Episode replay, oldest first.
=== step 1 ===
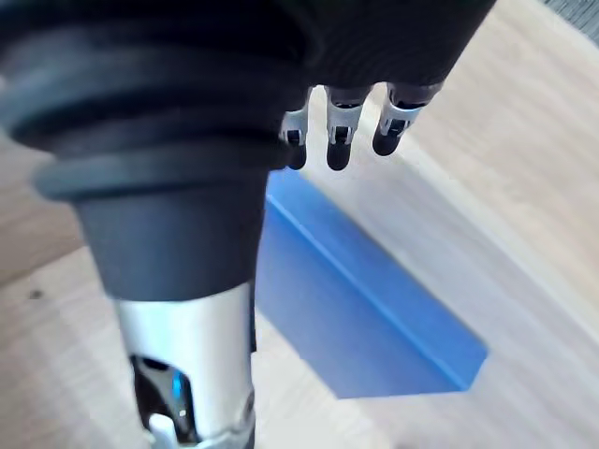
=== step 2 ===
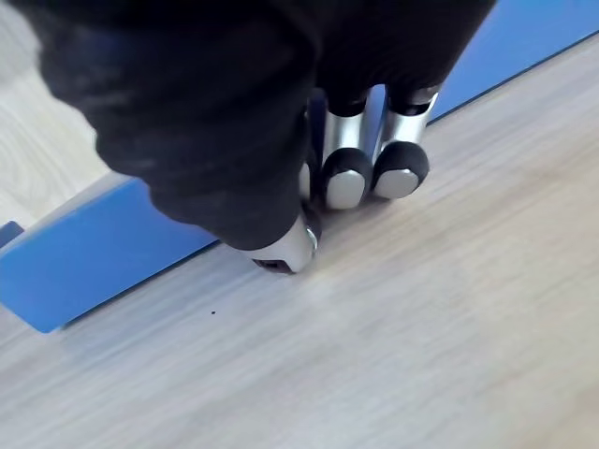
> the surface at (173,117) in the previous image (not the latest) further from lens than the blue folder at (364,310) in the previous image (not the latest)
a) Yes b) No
b
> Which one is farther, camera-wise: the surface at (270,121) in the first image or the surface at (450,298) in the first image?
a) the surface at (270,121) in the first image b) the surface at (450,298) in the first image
b
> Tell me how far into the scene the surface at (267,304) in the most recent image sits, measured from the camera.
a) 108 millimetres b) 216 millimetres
a
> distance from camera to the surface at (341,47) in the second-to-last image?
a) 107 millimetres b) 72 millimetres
b
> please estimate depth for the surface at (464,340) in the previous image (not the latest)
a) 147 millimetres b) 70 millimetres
a
